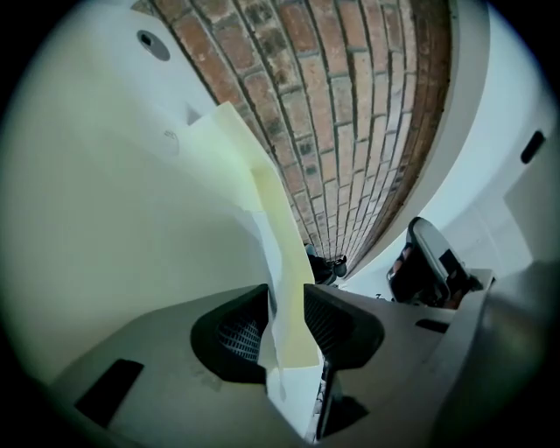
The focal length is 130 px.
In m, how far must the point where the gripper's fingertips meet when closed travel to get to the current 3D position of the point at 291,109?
0.332

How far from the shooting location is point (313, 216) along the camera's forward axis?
61.6 cm

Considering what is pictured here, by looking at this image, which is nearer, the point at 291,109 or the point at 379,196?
the point at 291,109

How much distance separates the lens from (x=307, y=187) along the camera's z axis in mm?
455

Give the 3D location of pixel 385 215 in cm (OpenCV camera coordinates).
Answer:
(69.9, -4.6, 76.1)

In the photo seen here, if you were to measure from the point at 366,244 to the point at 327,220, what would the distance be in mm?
873

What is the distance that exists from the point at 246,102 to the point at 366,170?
44.2cm

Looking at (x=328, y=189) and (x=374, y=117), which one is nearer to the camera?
(x=374, y=117)

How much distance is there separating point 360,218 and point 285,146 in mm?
631

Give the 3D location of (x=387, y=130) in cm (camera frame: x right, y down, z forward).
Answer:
(32.3, -28.3, 29.3)

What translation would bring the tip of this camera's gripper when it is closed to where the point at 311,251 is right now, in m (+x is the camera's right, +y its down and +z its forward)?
(0.193, 0.150, 0.785)

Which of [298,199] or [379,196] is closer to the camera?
[298,199]

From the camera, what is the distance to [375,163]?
15.70 inches

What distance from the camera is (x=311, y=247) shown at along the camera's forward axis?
0.883 meters

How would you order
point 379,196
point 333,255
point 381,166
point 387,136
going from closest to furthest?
point 387,136 → point 381,166 → point 379,196 → point 333,255

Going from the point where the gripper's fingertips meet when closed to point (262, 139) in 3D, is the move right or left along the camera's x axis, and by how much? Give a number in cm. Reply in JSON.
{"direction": "left", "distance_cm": 5.5}

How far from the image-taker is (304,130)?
28.7 centimetres

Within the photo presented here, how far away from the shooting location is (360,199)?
0.565m

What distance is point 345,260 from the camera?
1283mm

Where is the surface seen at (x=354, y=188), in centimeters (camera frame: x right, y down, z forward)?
(30.0, -14.1, 49.7)

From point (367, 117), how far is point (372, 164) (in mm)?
183

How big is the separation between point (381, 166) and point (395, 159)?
0.242ft

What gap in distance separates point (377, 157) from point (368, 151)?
0.178 feet

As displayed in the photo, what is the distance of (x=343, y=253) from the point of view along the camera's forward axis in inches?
50.38

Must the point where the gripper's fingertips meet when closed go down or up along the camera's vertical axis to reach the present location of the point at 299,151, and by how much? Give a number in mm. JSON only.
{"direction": "up", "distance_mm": 247}

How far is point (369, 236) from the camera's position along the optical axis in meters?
1.037

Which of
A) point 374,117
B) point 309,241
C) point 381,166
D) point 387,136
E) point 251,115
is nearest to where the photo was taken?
point 251,115
